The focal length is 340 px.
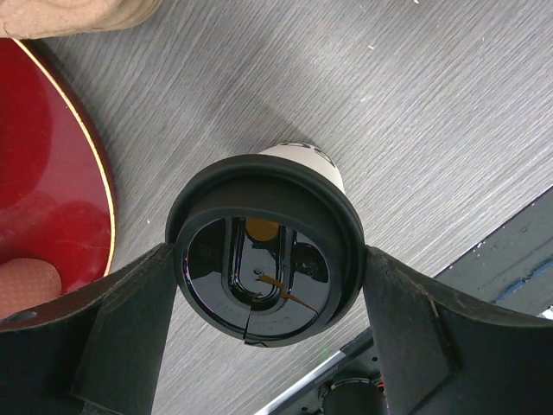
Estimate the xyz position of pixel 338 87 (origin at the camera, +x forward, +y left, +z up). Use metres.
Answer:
(0.224, -0.040, 0.080)

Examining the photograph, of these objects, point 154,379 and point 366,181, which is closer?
point 154,379

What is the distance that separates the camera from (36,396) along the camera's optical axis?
6.2cm

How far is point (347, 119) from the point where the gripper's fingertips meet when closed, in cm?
12.7

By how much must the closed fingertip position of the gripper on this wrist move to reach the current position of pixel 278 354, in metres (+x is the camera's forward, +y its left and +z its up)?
(0.188, -0.005, -0.127)

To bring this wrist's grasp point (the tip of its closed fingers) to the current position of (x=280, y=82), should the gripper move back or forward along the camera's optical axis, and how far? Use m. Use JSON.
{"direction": "forward", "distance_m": 0.074}

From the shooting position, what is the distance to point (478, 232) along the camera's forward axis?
27.3cm

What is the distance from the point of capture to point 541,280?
29.1 centimetres

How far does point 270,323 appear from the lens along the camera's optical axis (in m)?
0.14

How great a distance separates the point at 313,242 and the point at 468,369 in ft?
0.21

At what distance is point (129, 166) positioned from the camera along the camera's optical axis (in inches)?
9.80

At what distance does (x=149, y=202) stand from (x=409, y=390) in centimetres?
22.3

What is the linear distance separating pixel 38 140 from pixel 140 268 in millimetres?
189

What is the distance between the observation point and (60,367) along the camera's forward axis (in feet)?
0.21

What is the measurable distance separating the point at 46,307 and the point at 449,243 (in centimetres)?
27.9

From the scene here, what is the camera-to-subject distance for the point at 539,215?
26.5 cm

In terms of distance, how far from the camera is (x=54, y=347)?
64 millimetres

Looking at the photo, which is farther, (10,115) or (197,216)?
(10,115)

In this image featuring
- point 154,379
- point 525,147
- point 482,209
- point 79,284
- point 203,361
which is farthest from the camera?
point 203,361

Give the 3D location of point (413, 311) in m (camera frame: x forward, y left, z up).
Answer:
(0.093, -0.038, -0.028)

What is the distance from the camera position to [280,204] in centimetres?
12.0

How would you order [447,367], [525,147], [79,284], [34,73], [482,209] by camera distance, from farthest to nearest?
[79,284]
[482,209]
[525,147]
[34,73]
[447,367]

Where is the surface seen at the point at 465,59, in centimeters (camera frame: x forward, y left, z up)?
(21.6, -12.1, 9.6)

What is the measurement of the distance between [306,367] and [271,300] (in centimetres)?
24.3

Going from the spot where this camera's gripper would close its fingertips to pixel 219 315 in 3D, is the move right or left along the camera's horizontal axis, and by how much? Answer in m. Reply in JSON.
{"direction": "left", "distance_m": 0.021}

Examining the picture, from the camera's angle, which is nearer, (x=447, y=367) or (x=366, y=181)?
(x=447, y=367)

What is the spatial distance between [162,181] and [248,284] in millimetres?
147
